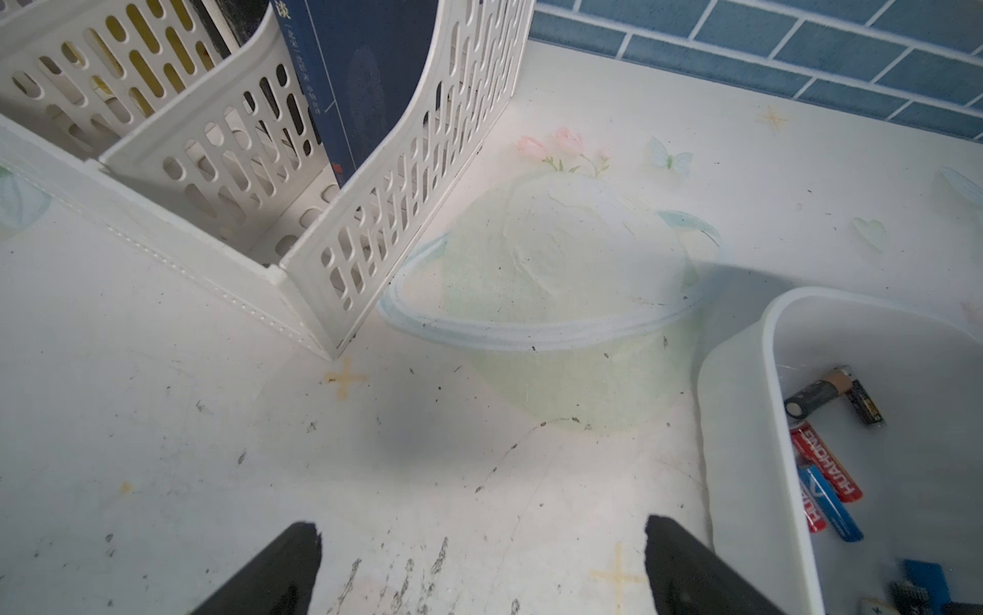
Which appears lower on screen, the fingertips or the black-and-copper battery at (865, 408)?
the fingertips

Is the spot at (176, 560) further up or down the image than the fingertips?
down

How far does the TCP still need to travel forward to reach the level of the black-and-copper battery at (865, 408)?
4.8 inches

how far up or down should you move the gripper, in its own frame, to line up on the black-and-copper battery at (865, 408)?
down 2.5 inches

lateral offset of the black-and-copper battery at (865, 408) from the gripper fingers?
right 10.2 inches

